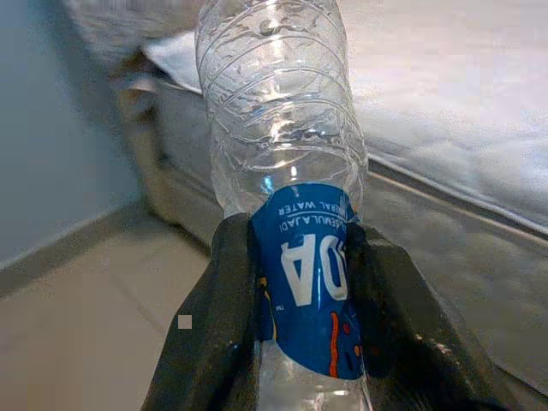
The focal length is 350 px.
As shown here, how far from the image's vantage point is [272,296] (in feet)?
0.260

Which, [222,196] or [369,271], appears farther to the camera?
[222,196]

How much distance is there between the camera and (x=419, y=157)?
39.8 centimetres

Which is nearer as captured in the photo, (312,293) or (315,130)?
(312,293)

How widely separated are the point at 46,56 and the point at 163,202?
0.434 metres

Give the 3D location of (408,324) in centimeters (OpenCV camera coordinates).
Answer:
(2.3, 2.1, 6.0)

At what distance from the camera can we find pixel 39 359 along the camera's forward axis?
778 mm

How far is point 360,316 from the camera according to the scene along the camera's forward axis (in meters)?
0.076

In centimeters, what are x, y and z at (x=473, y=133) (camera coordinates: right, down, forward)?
(21.9, -7.6, 38.2)

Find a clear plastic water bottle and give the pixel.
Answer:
[283,153]

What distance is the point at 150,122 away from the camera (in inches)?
31.82

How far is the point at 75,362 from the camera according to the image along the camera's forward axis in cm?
76.3

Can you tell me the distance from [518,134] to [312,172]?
0.367 m

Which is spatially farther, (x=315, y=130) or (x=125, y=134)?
(x=125, y=134)

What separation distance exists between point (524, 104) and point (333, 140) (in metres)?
0.403

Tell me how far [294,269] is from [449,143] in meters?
0.371

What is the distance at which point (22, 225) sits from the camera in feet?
2.853

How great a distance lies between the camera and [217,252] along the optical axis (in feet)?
0.243
